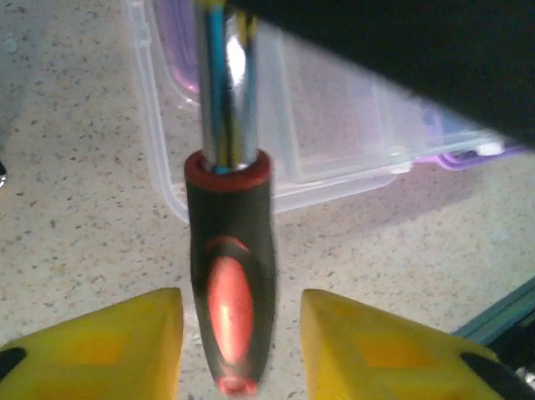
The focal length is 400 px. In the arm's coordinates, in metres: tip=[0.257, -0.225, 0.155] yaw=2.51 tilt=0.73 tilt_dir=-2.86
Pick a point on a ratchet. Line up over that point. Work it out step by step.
Ratchet: pixel (234, 259)
Going straight down, the gripper lands at: (240, 310)
Offset right in the image: about -0.012 m
Offset up in the image: about 0.016 m
Image right, in the arm's axes = (cos(yaw), sin(yaw)) = (cos(2.51), sin(2.51)) = (-0.807, 0.590)
Image up, in the arm's axes = (-sin(yaw), cos(yaw)) = (-0.590, -0.807)
Move = offset right * image right + offset up * image up = -0.012 * (-0.807, 0.590) + 0.016 * (-0.590, -0.807) = (0.000, -0.020) m
Goal = tip + move = (0.257, -0.225) + (0.000, -0.020) = (0.257, -0.245) m
Length of the move = sqrt(0.000^2 + (-0.020)^2) = 0.02000 m
Already lined up (within 0.02 m)? 0.02000 >= 0.02, so no
